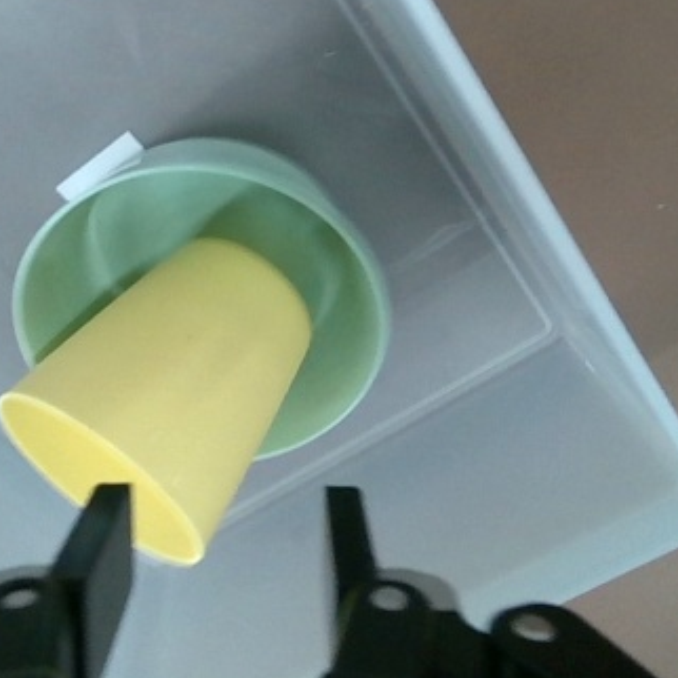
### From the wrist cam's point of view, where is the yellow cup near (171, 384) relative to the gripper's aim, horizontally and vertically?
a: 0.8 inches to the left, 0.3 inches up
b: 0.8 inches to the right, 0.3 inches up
a

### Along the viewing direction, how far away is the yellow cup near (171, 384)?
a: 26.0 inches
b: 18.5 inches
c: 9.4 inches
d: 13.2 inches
c

